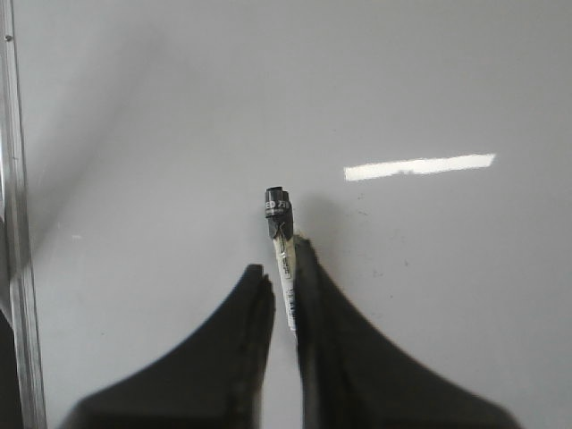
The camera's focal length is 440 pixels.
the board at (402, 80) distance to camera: 373mm
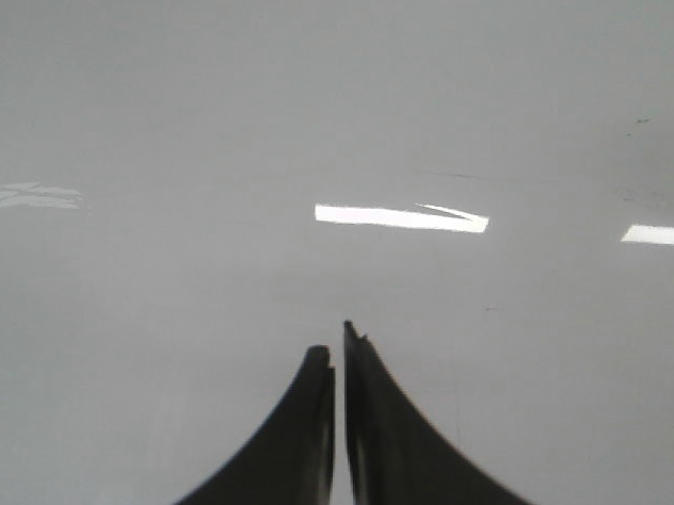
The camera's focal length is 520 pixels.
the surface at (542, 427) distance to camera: 401mm
